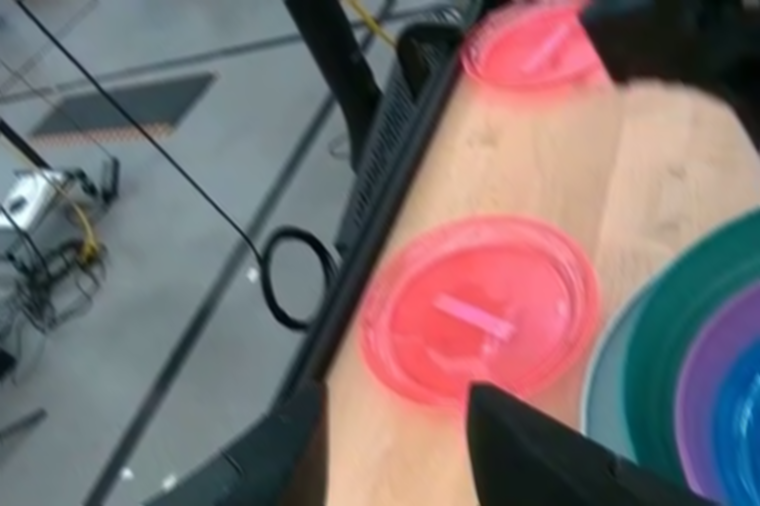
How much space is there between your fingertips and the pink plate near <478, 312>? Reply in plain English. Distance from the fingertips to the pink plate near <478, 312>: 11.1 in.
